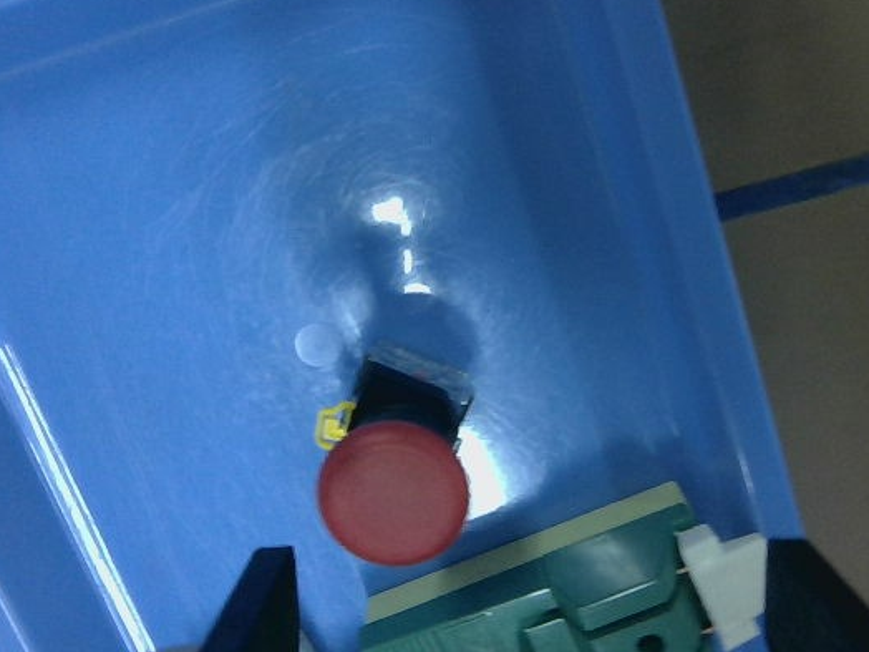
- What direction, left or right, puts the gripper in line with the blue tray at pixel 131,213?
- Hmm, left.
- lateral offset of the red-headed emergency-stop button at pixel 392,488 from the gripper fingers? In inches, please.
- My estimate is 1.2 in to the left.
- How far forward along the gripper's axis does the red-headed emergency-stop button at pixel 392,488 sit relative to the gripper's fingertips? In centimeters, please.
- 3.1 cm from the fingertips.
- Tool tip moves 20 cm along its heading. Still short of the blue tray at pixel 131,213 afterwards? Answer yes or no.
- No
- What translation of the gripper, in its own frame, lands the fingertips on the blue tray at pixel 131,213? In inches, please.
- Shift 4.8 in to the left, 2.7 in up and 3.8 in forward.
